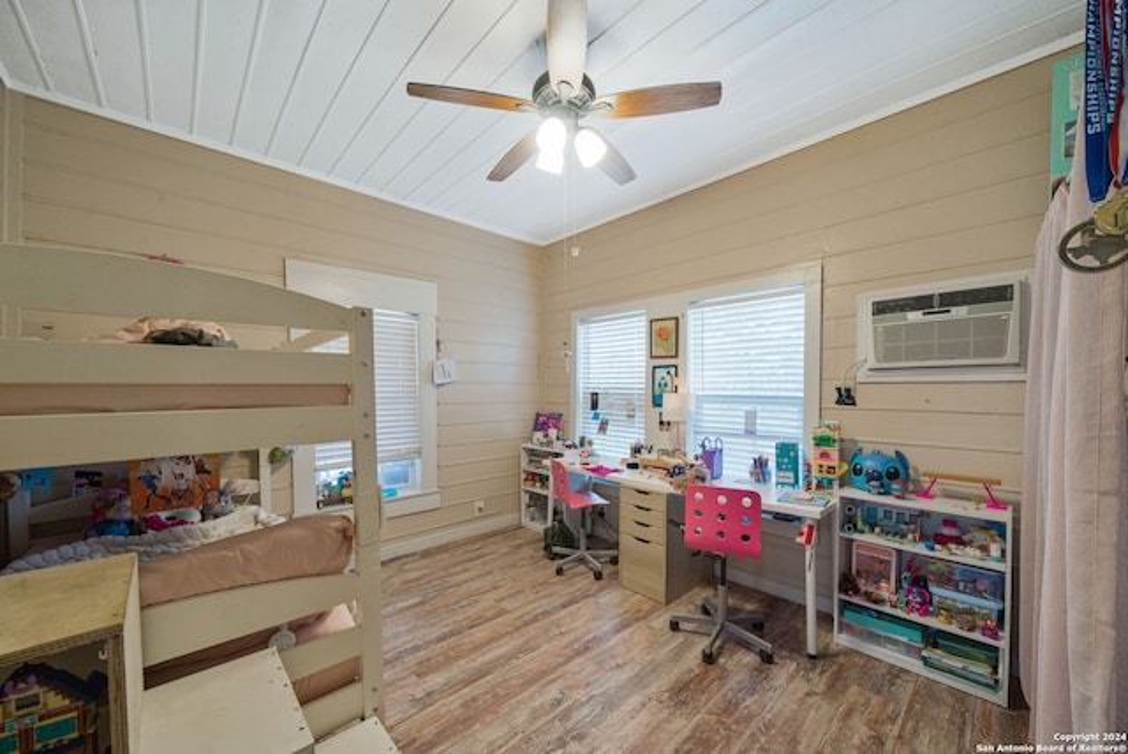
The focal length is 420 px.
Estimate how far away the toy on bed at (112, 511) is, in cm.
177.7
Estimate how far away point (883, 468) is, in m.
2.17
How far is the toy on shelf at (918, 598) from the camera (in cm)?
199.6
